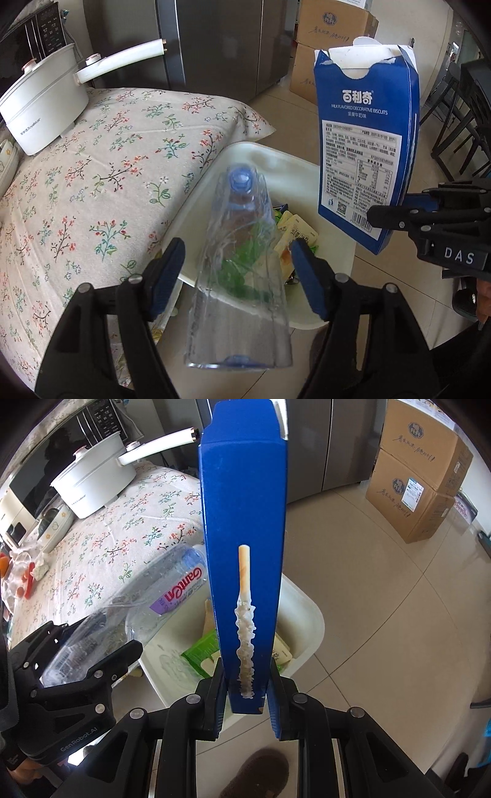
Operator: Compute the depth of the tall blue biscuit box at (246, 522) in camera coordinates. Answer in centimeters.
Robot: 5.2 cm.
Operator: Would you say the surface at (379, 581) is behind the shoe at (261, 773), depth-wise, from the camera's view? Write 1 for yes and 0 for no.
Robot: 1
Operator: how much farther is the surface at (250, 744) compared to the bin at (310, 620)
Answer in centimeters.
Robot: 16.4 cm.
